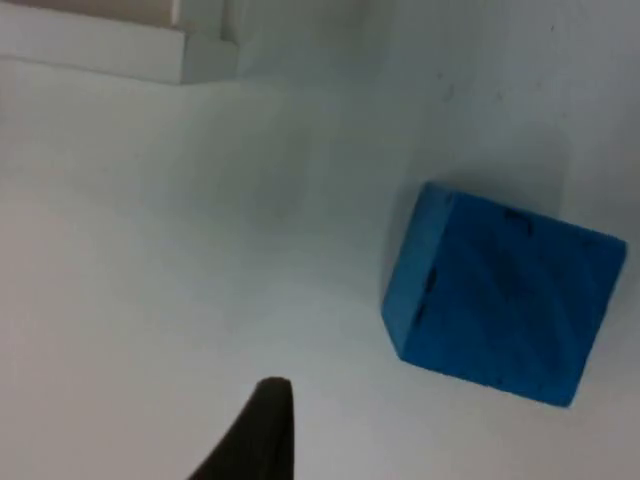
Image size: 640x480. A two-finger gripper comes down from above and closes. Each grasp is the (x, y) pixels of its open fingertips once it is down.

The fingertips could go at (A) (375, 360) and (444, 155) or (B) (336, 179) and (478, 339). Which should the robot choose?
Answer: A

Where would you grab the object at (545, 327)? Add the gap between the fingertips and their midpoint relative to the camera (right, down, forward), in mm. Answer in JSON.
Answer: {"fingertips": [[356, 242], [589, 361]], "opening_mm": 84, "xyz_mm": [49, 14, 194]}

